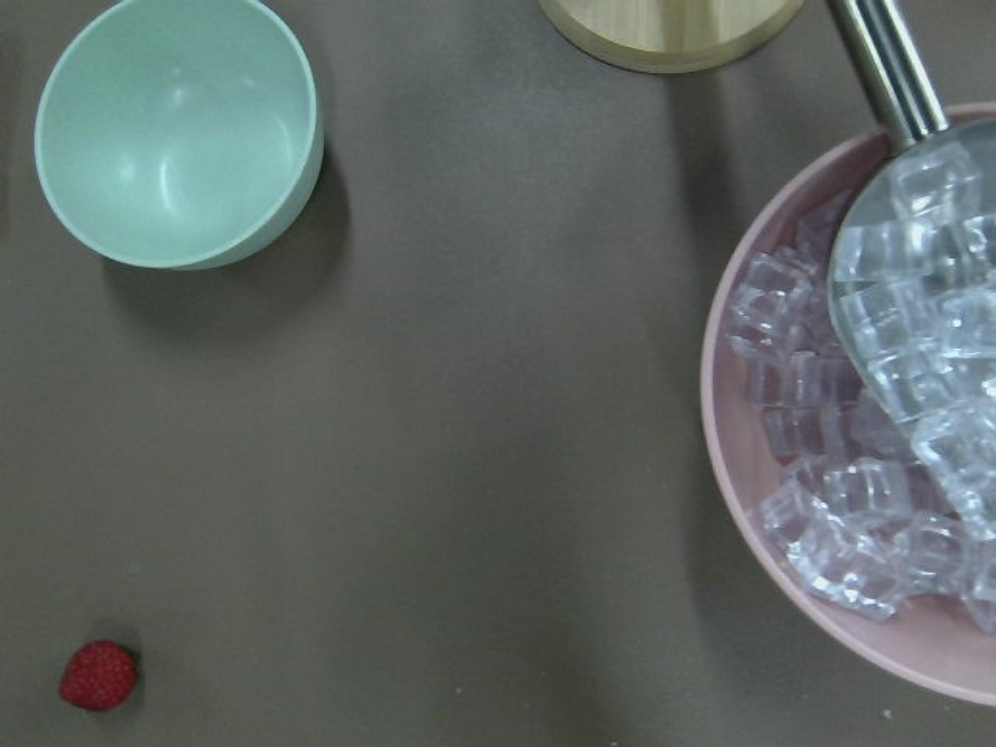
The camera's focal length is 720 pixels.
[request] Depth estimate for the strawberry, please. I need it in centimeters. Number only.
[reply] 33.1
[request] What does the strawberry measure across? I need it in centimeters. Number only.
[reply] 3.1
